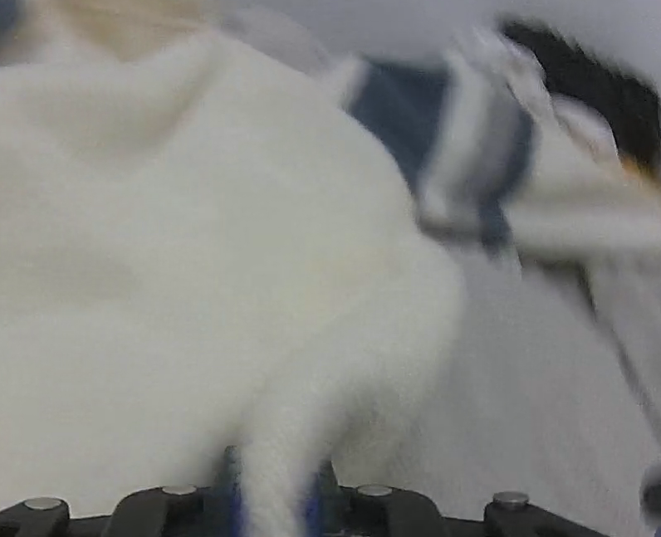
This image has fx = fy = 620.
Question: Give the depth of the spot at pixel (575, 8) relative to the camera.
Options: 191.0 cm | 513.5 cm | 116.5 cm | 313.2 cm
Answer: 116.5 cm

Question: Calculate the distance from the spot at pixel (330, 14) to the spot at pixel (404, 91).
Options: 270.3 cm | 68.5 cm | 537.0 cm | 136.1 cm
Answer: 68.5 cm

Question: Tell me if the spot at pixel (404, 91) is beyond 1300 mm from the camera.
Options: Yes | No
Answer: No

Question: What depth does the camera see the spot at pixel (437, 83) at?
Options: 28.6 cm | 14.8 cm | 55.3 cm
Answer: 55.3 cm

